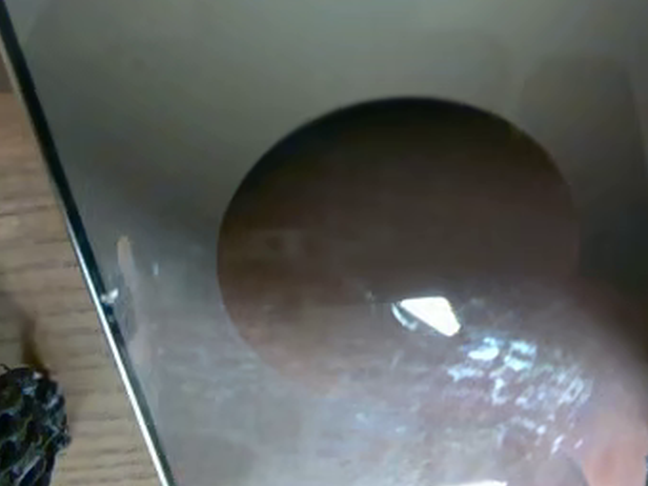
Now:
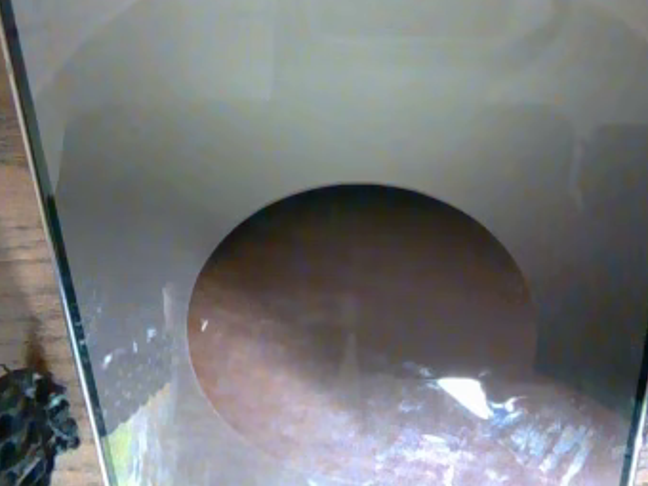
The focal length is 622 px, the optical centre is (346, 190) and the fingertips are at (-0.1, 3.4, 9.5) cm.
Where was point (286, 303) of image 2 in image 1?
[318, 236]
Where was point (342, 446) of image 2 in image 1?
[387, 374]
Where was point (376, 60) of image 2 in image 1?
out of view
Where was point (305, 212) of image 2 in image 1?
[331, 137]
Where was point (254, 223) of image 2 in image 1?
[277, 156]
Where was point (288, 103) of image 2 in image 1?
[305, 16]
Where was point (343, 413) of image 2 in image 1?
[386, 341]
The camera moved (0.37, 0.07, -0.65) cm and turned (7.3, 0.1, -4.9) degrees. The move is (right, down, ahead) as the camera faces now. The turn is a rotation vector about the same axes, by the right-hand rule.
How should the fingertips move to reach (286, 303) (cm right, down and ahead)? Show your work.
Match in image 1: (318, 236)
Lens distortion: small
Without the rotation = (318, 236) rotated by (-7.3, -0.1, 4.9) degrees = (309, 314)
Shift in x = 309 - 286 = 23 px
Pixels from centre = 309 - 346 = -37 px
Depth = (focal length × move right - pixels from centre × move ahead) / shift = (622 × 0.37 - (-37) × (-0.65)) / 23 = (230.14 - 24.05) / 23 = 206.09 / 23 = 9.0 cm
Right of the camera = (x - centre x) × depth / focal length = (286 - 346) × 9.0 / 622 = -0.9 cm
Down from the camera = (y - centre y) × depth / focal length = (303 - 190) × 9.0 / 622 = 1.6 cm
From the fingertips = (right, down, depth) - fingertips = (-0.9, 1.6, 9.0) - (-0.1, 3.4, 9.5) = (-0.8, -1.8, -0.5) cm
Would the fingertips close on that exact spot? maybe
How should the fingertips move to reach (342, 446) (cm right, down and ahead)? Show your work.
Match in image 1: (387, 374)
Lens distortion: small
Without the rotation = (387, 374) rotated by (-7.3, -0.1, 4.9) degrees = (368, 467)
Shift in x = 368 - 342 = 26 px
Pixels from centre = 368 - 346 = 22 px
Depth = (focal length × move right - pixels from centre × move ahead) / shift = (622 × 0.37 - 22 × (-0.65)) / 26 = (230.14 - (-14.3)) / 26 = 244.44 / 26 = 9.4 cm
Right of the camera = (x - centre x) × depth / focal length = (342 - 346) × 9.4 / 622 = -0.1 cm
Down from the camera = (y - centre y) × depth / focal length = (446 - 190) × 9.4 / 622 = 3.9 cm
From the fingertips = (right, down, depth) - fingertips = (-0.1, 3.9, 9.4) - (-0.1, 3.4, 9.5) = (0.0, 0.5, -0.1) cm
Would the fingertips close on that exact spot? yes
